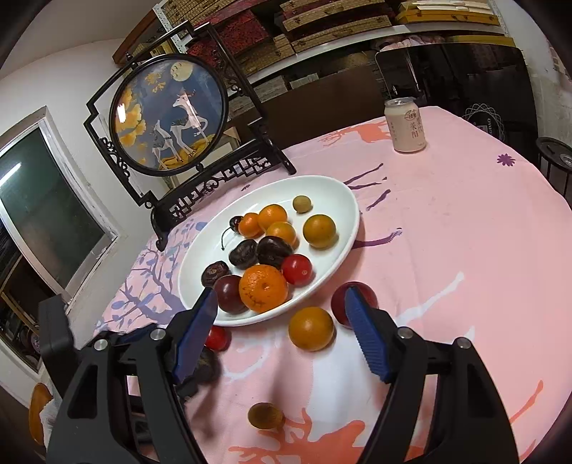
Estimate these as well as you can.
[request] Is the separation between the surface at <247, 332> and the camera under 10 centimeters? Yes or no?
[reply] no
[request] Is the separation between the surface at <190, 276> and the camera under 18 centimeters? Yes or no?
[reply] no
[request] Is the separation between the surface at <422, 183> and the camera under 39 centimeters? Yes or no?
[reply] yes
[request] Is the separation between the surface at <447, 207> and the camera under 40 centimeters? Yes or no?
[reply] yes
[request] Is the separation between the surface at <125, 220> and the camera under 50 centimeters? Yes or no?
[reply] no
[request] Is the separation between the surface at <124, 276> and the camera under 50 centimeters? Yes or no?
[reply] no
